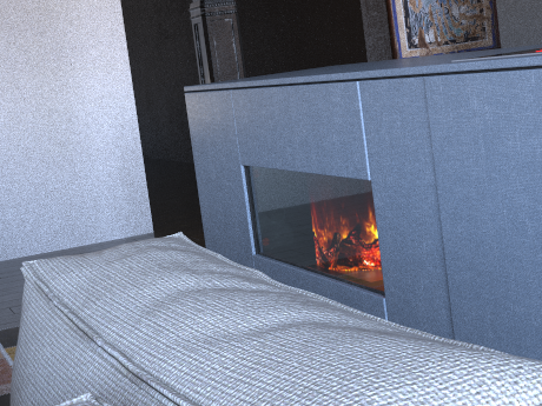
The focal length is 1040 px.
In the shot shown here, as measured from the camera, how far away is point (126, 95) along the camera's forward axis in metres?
5.89

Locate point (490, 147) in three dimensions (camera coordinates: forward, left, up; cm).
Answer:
(208, -43, 11)

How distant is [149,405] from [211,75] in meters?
3.19

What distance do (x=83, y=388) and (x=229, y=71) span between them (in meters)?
3.07

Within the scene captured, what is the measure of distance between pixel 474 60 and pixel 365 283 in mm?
795

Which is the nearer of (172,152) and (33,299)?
(33,299)

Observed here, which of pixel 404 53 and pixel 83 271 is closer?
pixel 83 271

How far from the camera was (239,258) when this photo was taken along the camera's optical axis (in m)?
3.56

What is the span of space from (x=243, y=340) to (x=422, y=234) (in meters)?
1.52

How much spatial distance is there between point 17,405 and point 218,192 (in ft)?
7.80

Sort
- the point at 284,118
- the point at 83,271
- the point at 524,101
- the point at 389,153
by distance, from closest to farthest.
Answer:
the point at 83,271
the point at 524,101
the point at 389,153
the point at 284,118

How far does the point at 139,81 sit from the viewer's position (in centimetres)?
1126

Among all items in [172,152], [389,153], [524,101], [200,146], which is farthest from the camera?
[172,152]

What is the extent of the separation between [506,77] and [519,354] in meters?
0.56

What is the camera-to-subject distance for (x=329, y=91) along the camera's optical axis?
8.86 feet

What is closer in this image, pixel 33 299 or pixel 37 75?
pixel 33 299

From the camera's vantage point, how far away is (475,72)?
6.90ft

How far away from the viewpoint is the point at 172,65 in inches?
397

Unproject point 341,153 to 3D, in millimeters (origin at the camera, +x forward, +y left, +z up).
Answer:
(2702, -180, 128)

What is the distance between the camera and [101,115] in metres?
5.84

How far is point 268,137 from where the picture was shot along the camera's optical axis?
314 cm

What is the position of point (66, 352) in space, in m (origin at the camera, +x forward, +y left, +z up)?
(1.19, 0.23, -0.17)

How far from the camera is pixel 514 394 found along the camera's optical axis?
2.38 ft
